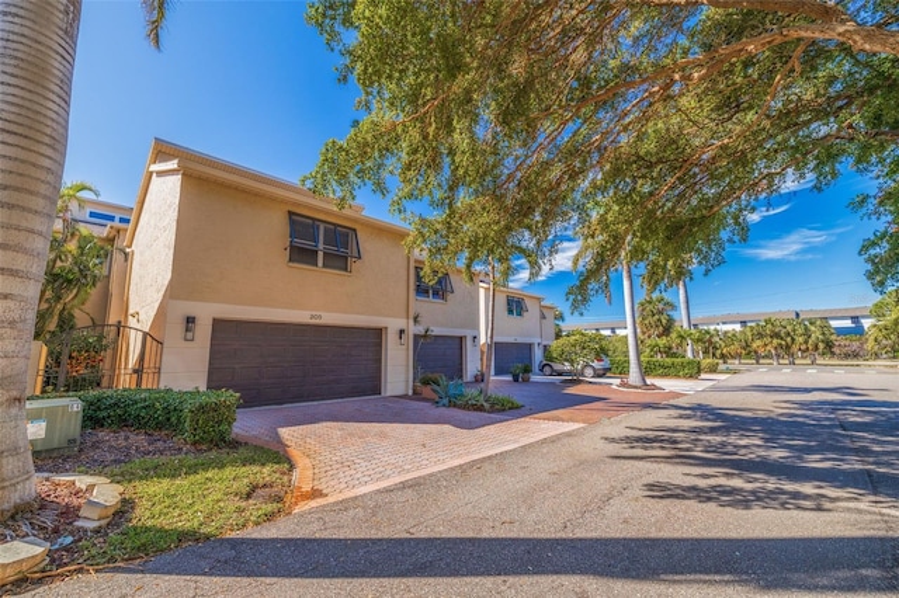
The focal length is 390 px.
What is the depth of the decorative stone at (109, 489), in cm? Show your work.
Edge pixels: (92, 490), (123, 489)
Physical span ≈ 32.6 cm
Span in the image = √((123 - 92)² + (490 - 489)²) = 31 px
Distance = focal length × physical span / span in the image = 390 × 32.6 / 31 = 410.1 cm
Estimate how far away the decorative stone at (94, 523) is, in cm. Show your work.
Edge pixels: (73, 524), (109, 522)
Physical span ≈ 32.0 cm
Span in the image = √((109 - 73)² + (524 - 522)²) = 36 px
Distance = focal length × physical span / span in the image = 390 × 32.0 / 36 = 346.7 cm
